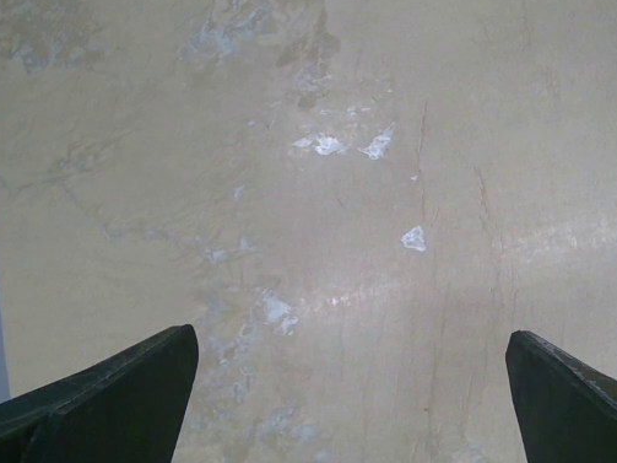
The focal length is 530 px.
Q: The spot at pixel (x=412, y=123) — depth? A rough figure will do.
A: That's 0.36m.
Q: What's the range from the camera to the spot at pixel (x=55, y=136)? A rough figure will do.
A: About 0.45m from the camera.
Q: If I drew a straight line from the spot at pixel (x=31, y=241) to the spot at pixel (x=412, y=123), how long would it be? A rough figure will do.
A: It's about 0.32m.
